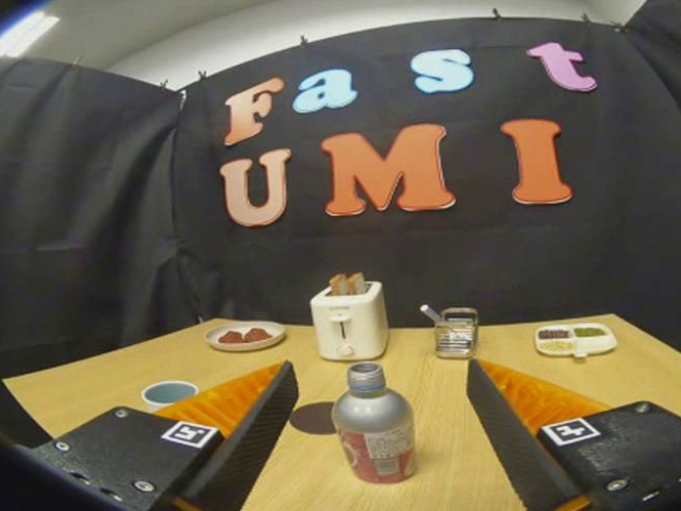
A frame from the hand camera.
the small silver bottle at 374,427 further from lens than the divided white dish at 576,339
no
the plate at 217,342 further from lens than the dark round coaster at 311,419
yes
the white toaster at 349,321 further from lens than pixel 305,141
no
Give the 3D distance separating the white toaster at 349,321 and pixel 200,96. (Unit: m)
1.203 m
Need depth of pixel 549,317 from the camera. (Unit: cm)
78.6 cm
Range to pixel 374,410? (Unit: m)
0.258 m
